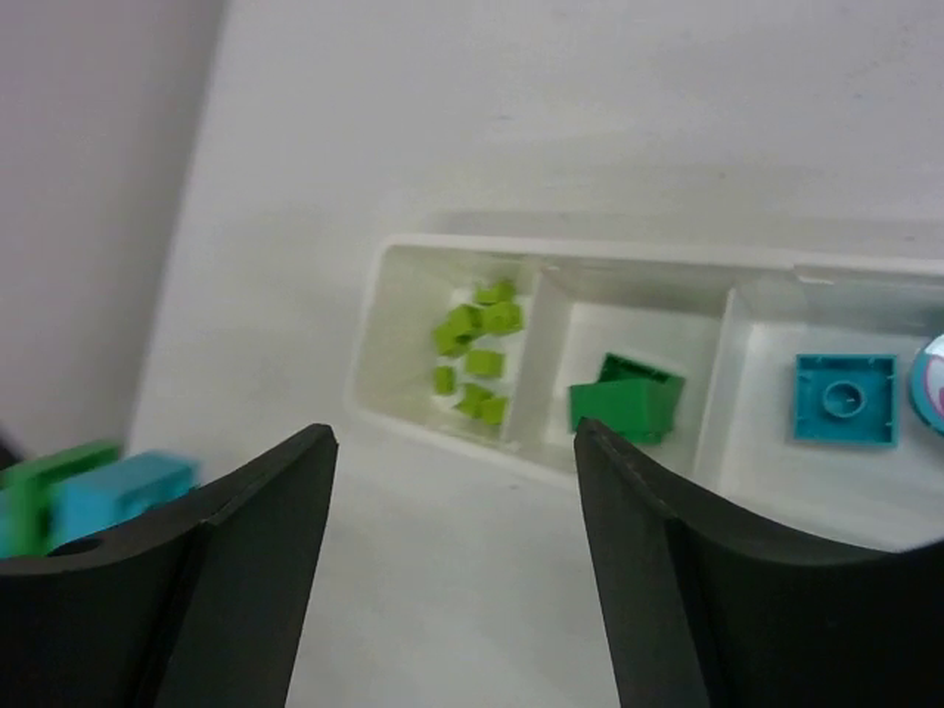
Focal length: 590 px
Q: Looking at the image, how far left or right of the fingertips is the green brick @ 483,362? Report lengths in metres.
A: 0.010 m right.
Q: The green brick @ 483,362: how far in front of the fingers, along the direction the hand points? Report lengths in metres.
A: Roughly 0.115 m.
